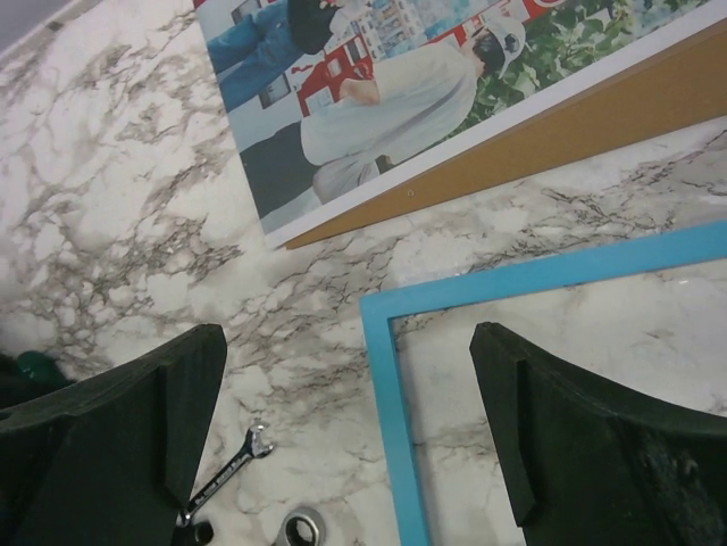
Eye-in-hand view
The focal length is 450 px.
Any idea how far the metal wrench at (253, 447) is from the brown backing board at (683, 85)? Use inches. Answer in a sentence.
In the real scene, the metal wrench at (253, 447) and the brown backing board at (683, 85) are separated by 16.2 inches, point to point.
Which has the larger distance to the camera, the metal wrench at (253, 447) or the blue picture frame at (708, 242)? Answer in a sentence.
Between the metal wrench at (253, 447) and the blue picture frame at (708, 242), the one lying at greater depth is the metal wrench.
